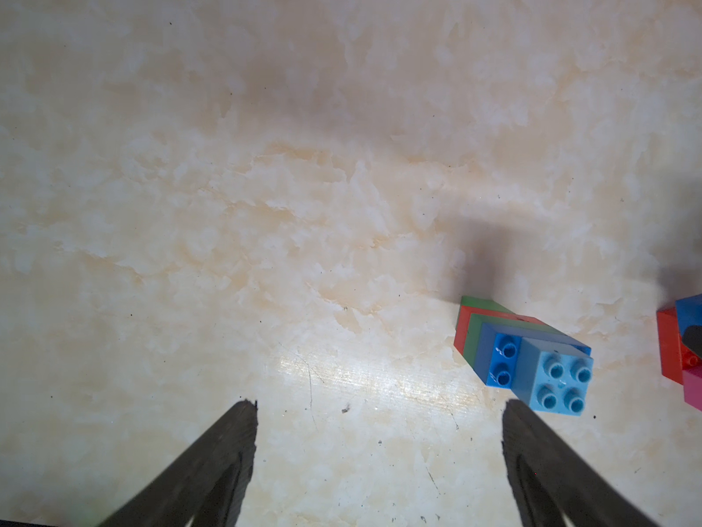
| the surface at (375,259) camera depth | 25.9 cm |
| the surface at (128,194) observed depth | 25.2 cm |
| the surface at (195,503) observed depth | 8.0 cm |
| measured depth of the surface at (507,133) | 24.7 cm |
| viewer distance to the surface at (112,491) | 28.2 cm |
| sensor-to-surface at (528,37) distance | 23.8 cm |
